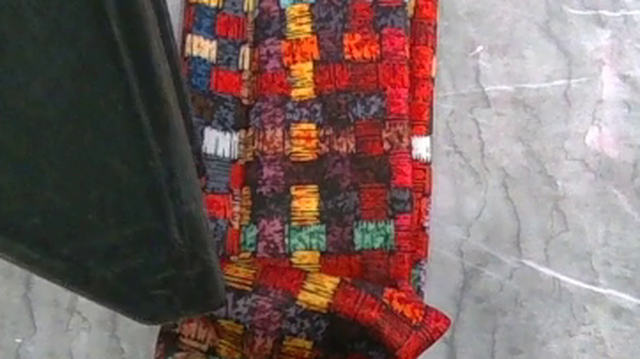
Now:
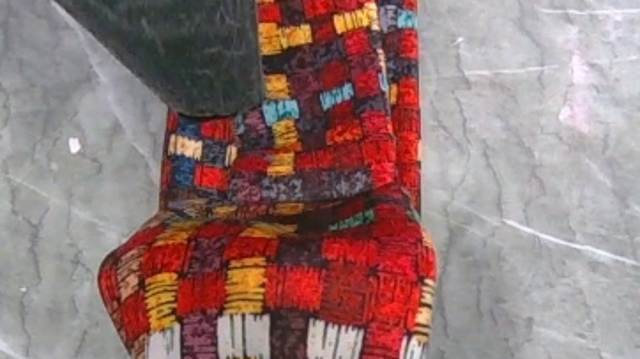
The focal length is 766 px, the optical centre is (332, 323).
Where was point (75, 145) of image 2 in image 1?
hidden
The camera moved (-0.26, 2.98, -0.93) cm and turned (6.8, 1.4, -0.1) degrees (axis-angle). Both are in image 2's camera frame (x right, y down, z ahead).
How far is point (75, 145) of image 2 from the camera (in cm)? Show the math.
Same point in image 1: hidden, so can't triangulate
Depth by eye ≈ 18.0 cm
